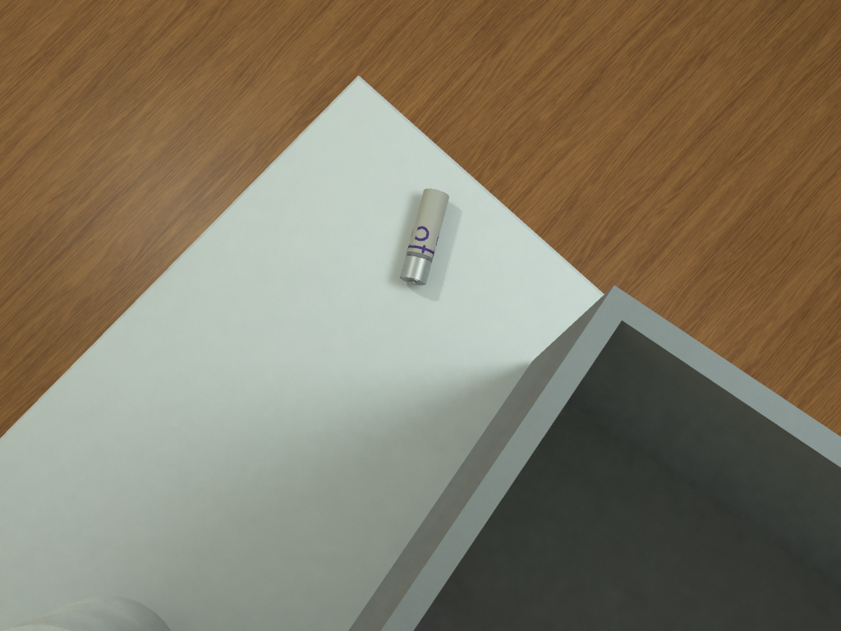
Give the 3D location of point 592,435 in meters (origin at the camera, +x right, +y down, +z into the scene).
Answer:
(0.090, 0.063, 0.499)

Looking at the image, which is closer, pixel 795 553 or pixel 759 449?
pixel 759 449

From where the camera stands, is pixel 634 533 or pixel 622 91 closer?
pixel 634 533

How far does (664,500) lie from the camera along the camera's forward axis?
0.49 meters

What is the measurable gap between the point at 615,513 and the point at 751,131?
2.707 ft

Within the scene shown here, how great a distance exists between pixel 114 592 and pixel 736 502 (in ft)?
1.02

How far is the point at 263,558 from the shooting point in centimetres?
49.3

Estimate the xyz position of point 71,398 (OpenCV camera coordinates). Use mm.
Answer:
(-184, 43, 505)

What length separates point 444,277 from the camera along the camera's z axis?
0.52 metres

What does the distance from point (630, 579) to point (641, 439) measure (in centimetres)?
8.0

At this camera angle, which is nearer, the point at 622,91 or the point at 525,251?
the point at 525,251

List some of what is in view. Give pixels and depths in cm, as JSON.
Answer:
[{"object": "battery", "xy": [425, 237], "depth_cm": 50.3}]

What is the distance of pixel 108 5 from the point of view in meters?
1.21

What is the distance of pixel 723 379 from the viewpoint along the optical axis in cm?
28.6

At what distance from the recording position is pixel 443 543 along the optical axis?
0.28 m

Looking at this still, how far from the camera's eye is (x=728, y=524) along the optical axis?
492mm

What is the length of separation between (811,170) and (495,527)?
34.00 inches

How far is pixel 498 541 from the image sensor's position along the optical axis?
0.49 meters
